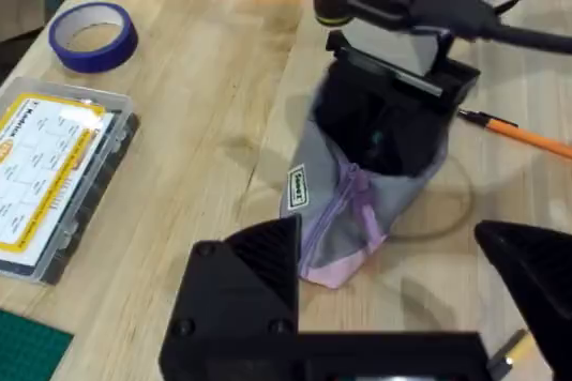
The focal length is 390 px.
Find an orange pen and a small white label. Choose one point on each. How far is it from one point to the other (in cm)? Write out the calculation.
Orange pen: pixel (486, 121), depth ≈ 42.5 cm
Small white label: pixel (298, 191), depth ≈ 31.8 cm
Difference across the image ≈ 21.9 cm
Depth difference = 42.5 − 31.8 = 10.7 cm
Total distance = √(difference across the image² + depth difference²) = √(21.9² + 10.7²) = 24.4 cm
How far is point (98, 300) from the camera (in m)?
0.34
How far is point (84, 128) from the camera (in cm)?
37.8
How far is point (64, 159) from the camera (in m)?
0.36
